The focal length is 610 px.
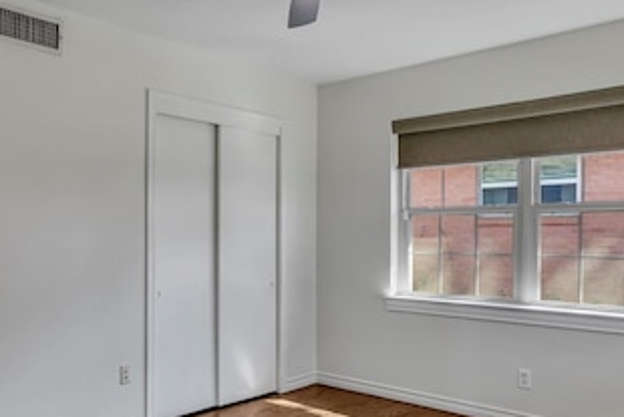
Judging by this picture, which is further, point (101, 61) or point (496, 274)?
point (496, 274)

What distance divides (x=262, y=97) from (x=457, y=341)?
7.43 feet

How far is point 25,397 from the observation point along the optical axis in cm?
306

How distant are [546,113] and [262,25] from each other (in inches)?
73.2

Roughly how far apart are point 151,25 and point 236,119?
3.28 feet

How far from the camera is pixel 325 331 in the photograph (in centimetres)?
504

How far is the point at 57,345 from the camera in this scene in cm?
323

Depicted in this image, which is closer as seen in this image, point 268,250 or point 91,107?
point 91,107

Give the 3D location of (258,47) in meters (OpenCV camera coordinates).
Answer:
(-0.37, -1.06, 4.13)

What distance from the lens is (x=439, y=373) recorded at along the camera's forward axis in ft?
14.5

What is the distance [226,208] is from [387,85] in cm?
154

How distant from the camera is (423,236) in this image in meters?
4.71

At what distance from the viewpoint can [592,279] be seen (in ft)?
13.0

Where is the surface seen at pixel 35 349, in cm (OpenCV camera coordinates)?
(-150, 76, 312)

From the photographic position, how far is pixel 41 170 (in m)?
3.20

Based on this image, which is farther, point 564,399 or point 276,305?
point 276,305

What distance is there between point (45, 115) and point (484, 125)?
2.83m

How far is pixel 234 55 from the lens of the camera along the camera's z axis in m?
4.33

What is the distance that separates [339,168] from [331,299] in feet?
3.49

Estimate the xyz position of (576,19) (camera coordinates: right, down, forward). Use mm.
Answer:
(1493, -1073, 3785)

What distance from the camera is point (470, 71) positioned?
14.4 ft
